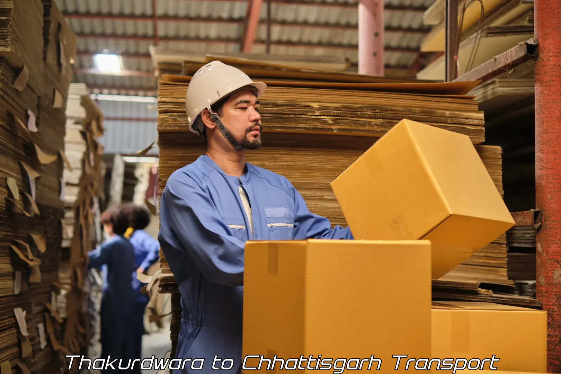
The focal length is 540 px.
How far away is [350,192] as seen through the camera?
2.29 metres

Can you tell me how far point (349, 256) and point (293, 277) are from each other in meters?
0.18

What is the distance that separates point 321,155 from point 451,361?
1495 mm

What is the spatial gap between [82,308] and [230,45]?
8.56 meters

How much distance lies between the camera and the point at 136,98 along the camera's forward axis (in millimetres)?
16031

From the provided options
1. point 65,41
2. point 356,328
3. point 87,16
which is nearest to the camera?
point 356,328

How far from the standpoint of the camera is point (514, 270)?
371 centimetres

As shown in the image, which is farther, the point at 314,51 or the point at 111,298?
the point at 314,51

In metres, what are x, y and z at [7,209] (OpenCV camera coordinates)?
(-1.69, 0.14, 3.33)

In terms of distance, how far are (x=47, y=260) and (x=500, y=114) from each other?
12.3 ft

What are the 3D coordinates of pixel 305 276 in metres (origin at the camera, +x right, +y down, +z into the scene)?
(0.07, 0.26, 1.58)

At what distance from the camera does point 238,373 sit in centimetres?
244

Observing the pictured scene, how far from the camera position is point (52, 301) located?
14.7 ft

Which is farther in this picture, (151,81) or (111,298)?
(151,81)

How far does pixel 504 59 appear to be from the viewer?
3.00m

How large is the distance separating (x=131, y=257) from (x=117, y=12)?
8052 millimetres

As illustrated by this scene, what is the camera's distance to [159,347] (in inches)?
342

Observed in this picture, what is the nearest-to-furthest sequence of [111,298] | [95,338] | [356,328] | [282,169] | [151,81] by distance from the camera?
[356,328] < [282,169] < [111,298] < [95,338] < [151,81]

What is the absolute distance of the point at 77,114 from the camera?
6.42m

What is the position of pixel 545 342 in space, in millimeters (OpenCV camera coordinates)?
(1045, 614, 2125)

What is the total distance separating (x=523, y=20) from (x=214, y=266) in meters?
2.65

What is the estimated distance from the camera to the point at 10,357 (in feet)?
10.8

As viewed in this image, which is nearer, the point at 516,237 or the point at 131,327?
the point at 516,237
